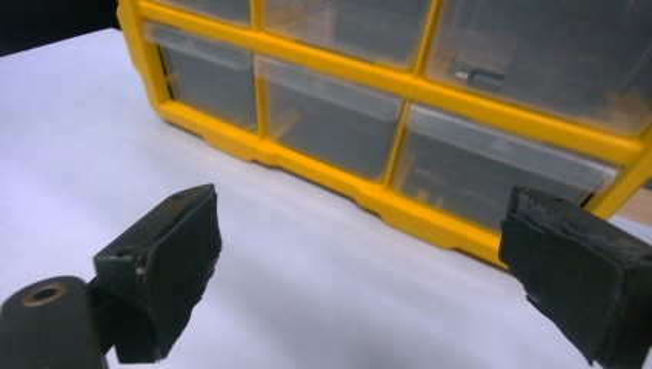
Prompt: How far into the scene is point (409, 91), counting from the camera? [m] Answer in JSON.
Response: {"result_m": 0.207}

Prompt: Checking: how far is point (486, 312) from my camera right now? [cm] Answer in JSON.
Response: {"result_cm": 22.2}

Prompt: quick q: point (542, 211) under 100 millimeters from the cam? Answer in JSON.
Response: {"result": true}

